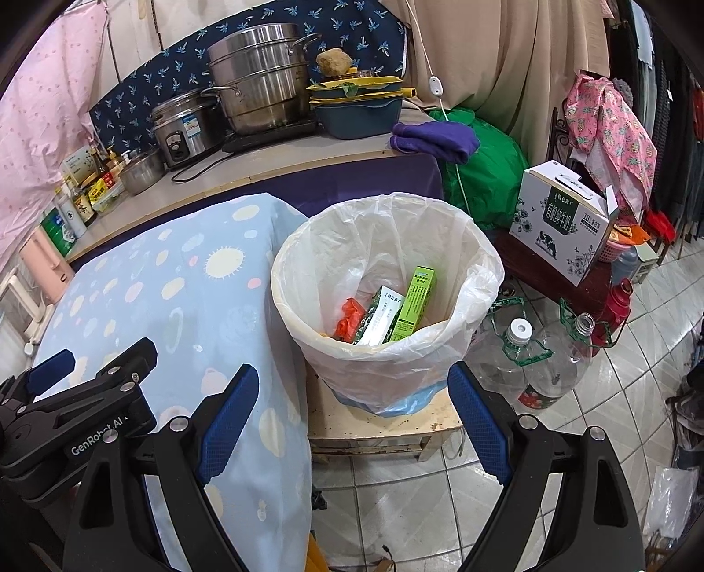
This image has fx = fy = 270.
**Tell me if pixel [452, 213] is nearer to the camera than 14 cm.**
no

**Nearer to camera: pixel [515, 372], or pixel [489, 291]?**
pixel [489, 291]

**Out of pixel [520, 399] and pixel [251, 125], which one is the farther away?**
pixel [520, 399]

